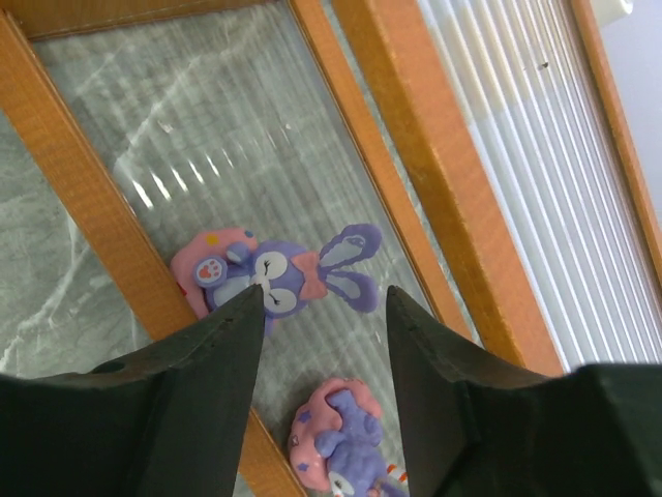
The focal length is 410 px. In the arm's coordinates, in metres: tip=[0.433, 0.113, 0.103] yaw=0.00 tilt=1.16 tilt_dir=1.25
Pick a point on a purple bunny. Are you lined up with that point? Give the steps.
Purple bunny: pixel (357, 470)
Going straight down, the gripper lands at: (324, 296)
Error right in the picture ≈ 0.049 m
Error up in the picture ≈ -0.080 m
Picture right, in the arm's axes = (cos(yaw), sin(yaw)) = (cos(0.00), sin(0.00)) = (1.000, 0.000)
Picture up, in the arm's axes = (-sin(yaw), cos(yaw)) = (0.000, 1.000)
Move = error right × picture right + error up × picture up = 0.049 × (1.000, 0.000) + (-0.080) × (0.000, 1.000) = (0.049, -0.080) m
Goal = tip + move = (0.433, 0.113) + (0.049, -0.080) = (0.482, 0.033) m
Distance to move = √(0.049² + (-0.080)²) = 0.094 m
Lined up (within 0.02 m)? 0.094 ≥ 0.02, so no
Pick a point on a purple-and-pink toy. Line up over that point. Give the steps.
Purple-and-pink toy: pixel (336, 434)
Going straight down, the gripper lands at: (324, 296)
Error right in the picture ≈ 0.046 m
Error up in the picture ≈ -0.066 m
Picture right, in the arm's axes = (cos(yaw), sin(yaw)) = (cos(0.00), sin(0.00)) = (1.000, 0.000)
Picture up, in the arm's axes = (-sin(yaw), cos(yaw)) = (0.000, 1.000)
Move = error right × picture right + error up × picture up = 0.046 × (1.000, 0.000) + (-0.066) × (0.000, 1.000) = (0.046, -0.066) m
Goal = tip + move = (0.433, 0.113) + (0.046, -0.066) = (0.479, 0.047) m
Distance to move = √(0.046² + (-0.066)²) = 0.080 m
Lined up already (within 0.02 m)? 0.080 ≥ 0.02, so no
